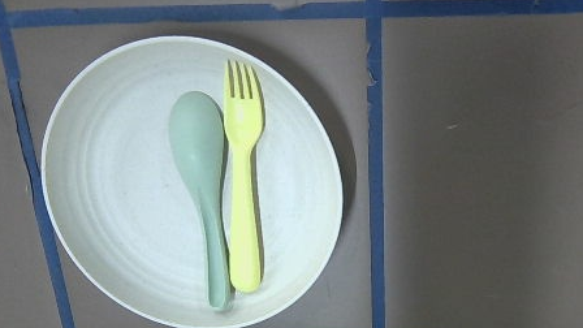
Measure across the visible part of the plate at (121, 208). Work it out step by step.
Physical size ≈ 19.3 cm
Opposite edges: (43, 183), (340, 183)
Size in pixels = 340 - 43 = 297 px
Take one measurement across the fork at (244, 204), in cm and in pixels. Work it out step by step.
Physical size ≈ 15.4 cm
Opposite edges: (244, 63), (244, 290)
Size in pixels = 290 - 63 = 227 px
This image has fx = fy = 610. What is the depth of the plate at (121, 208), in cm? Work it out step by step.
Depth = focal length × physical size / size in pixels = 610 × 19.3 / 297 = 39.6 cm
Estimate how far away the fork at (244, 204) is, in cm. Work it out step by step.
Depth = focal length × physical size / size in pixels = 610 × 15.4 / 227 = 41.4 cm
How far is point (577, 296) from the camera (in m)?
0.445
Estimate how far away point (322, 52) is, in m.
0.388
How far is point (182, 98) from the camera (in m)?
0.395
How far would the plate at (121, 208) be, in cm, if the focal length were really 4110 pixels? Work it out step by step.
Depth = focal length × physical size / size in pixels = 4110 × 19.3 / 297 = 267.1 cm
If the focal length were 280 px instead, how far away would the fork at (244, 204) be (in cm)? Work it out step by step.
Depth = focal length × physical size / size in pixels = 280 × 15.4 / 227 = 19.0 cm
